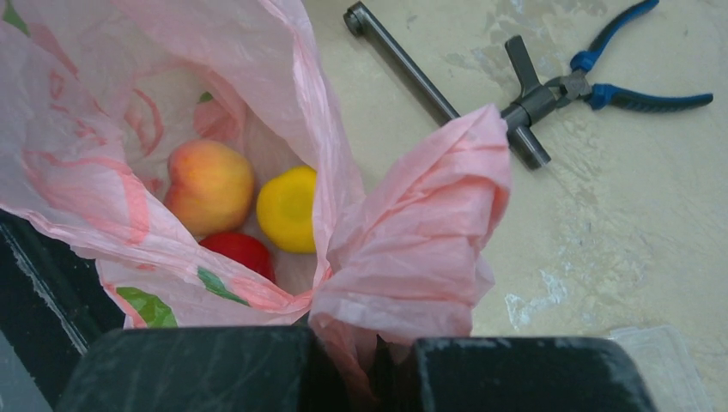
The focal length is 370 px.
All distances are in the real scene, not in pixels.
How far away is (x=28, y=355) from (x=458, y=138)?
428 mm

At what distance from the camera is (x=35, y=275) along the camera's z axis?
33.9 cm

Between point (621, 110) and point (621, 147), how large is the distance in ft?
0.121

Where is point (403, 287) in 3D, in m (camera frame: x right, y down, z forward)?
(0.007, 0.015, 0.074)

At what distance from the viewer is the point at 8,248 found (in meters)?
0.341

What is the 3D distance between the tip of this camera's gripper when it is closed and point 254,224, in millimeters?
199

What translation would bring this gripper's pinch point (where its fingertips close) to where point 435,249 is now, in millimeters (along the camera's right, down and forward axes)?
(15, -18, -73)

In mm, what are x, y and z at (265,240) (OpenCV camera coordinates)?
(-92, 26, 328)

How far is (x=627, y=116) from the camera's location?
1.153 ft

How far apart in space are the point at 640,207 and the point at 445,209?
347 mm

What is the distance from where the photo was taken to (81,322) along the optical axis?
33.1 centimetres

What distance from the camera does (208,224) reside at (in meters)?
0.292

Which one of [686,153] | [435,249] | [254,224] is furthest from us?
[686,153]

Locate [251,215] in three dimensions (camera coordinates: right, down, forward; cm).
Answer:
(-10.2, 0.4, 32.1)

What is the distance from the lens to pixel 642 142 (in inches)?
13.67

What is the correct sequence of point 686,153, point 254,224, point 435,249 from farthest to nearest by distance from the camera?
point 686,153
point 254,224
point 435,249

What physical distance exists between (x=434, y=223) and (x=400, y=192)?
11 mm

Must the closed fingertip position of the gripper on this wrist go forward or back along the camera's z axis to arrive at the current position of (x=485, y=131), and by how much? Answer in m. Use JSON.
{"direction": "back", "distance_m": 0.064}

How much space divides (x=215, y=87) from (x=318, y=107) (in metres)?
0.190

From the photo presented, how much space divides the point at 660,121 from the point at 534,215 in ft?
0.508

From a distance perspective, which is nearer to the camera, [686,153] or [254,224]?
[254,224]

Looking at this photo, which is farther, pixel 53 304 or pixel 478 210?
pixel 53 304

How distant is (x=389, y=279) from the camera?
0.243 ft

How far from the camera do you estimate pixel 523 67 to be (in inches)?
12.74

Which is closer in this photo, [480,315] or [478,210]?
[478,210]

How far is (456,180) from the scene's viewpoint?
0.080 metres

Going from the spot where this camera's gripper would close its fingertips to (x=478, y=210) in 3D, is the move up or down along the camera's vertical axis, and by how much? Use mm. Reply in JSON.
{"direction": "up", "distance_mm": 26}
